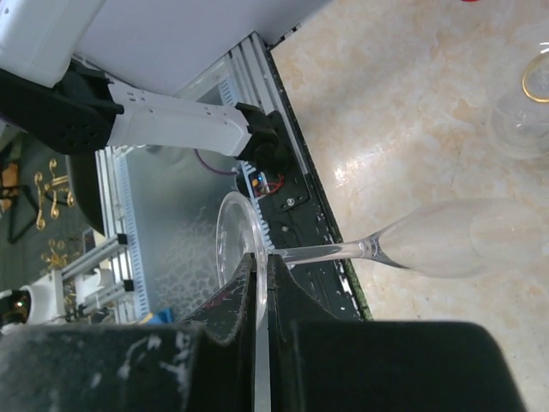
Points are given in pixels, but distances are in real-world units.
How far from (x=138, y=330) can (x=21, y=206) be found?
364.3 cm

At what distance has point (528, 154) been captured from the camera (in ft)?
1.45

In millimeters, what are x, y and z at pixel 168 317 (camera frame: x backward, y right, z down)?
(-721, -228, 233)

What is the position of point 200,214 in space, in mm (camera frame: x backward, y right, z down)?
(-727, -160, 11)

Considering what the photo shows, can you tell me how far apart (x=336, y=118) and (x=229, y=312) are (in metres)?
0.56

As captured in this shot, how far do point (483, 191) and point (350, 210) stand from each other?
0.631 feet

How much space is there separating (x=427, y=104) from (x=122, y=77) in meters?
0.62

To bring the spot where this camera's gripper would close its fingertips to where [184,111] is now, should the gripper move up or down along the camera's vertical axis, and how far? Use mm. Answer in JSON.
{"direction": "up", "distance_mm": 144}

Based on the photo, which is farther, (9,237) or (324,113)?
(9,237)

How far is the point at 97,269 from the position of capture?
85.3 centimetres

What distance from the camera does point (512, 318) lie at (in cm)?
42.4

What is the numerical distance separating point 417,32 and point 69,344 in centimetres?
64.7

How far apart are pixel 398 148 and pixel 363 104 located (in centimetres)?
10.5

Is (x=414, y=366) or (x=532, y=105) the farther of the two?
(x=532, y=105)

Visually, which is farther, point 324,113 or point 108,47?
point 108,47

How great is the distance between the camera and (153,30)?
0.66 m

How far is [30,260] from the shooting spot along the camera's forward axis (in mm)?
2704

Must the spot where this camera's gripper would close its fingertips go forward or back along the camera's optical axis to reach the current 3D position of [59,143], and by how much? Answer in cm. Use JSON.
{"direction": "forward", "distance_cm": 19.1}

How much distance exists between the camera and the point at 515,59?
0.47 metres

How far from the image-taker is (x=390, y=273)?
51.1cm

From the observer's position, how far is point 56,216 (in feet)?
7.59

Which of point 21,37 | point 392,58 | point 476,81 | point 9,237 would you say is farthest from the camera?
point 9,237

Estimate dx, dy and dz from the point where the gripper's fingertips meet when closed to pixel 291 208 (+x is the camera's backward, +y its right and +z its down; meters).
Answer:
(-0.460, 0.034, -0.022)

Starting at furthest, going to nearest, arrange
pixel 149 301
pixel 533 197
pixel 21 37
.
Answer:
pixel 149 301 > pixel 533 197 > pixel 21 37

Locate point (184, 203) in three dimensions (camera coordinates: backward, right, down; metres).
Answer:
(-0.757, -0.202, -0.011)

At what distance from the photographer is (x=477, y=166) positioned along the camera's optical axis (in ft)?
1.54

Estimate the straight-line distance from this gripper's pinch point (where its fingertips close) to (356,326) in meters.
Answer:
0.12
